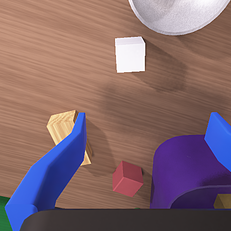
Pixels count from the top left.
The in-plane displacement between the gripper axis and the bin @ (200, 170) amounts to 8.3 cm right and 10.7 cm down.
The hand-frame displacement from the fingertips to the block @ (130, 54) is 0.5 cm left, 2.5 cm up and 9.2 cm forward.
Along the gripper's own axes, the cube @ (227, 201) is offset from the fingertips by 17.3 cm right, 23.2 cm down and 10.8 cm forward.
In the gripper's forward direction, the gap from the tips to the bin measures 5.9 cm.
